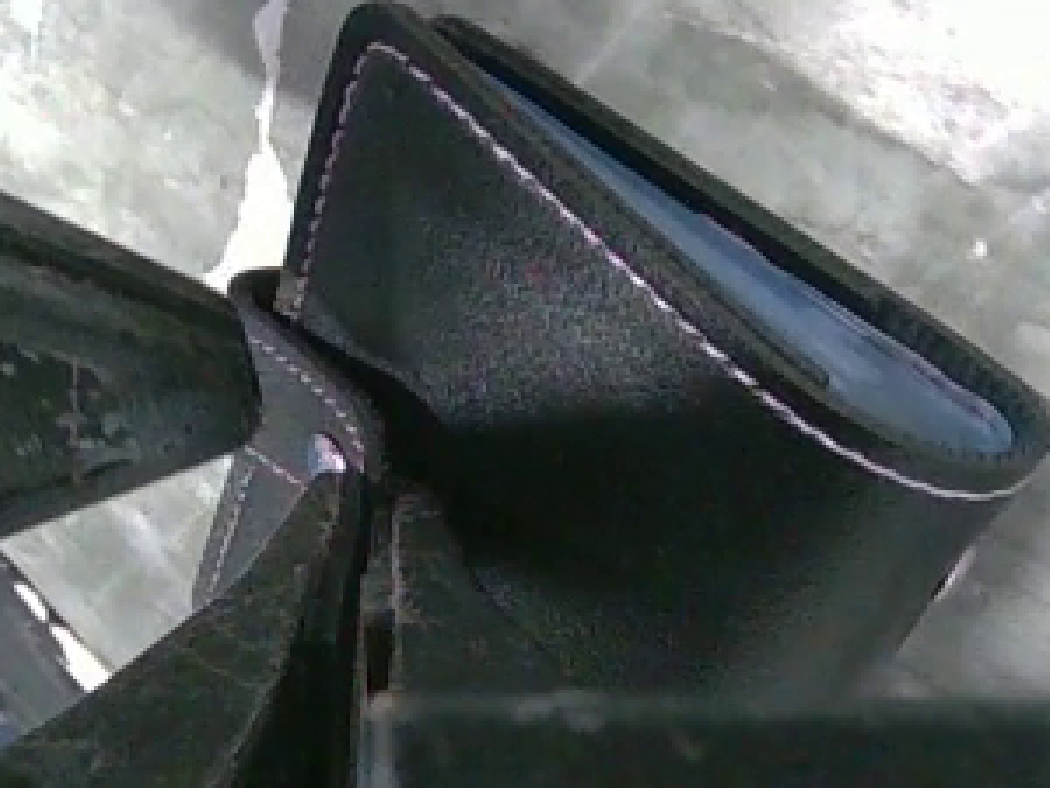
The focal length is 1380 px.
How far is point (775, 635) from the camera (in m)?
0.123
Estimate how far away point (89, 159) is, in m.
0.210
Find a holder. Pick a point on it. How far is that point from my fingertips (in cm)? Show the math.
Where the fingertips would meet: pixel (403, 489), depth ≈ 14.9 cm
Holder: pixel (649, 379), depth ≈ 11.9 cm
Forward = object depth - fingertip depth = 11.9 - 14.9 = -3.0 cm
Right of the fingertips ≈ 2.2 cm
Down from the fingertips ≈ -1.3 cm
Straight-line distance = √(forward² + right² + down²) = √((-3.0)² + 2.2² + (-1.3)²) = 3.9 cm
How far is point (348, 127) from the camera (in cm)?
13.9
